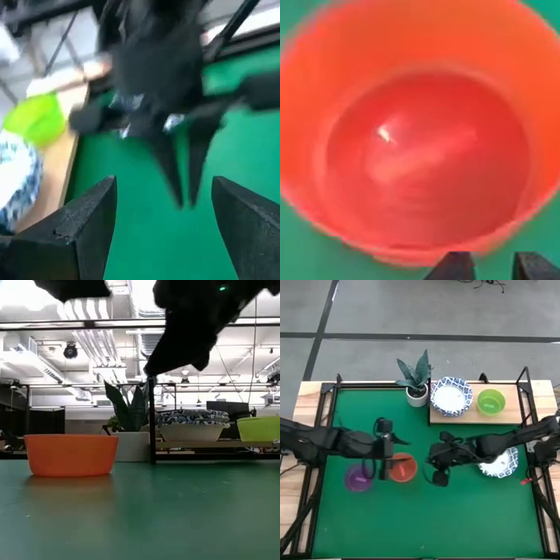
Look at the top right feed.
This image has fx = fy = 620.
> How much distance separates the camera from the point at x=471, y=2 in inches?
about 9.6 in
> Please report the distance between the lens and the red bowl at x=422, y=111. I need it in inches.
about 10.0 in
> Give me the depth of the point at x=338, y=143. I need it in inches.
about 9.8 in
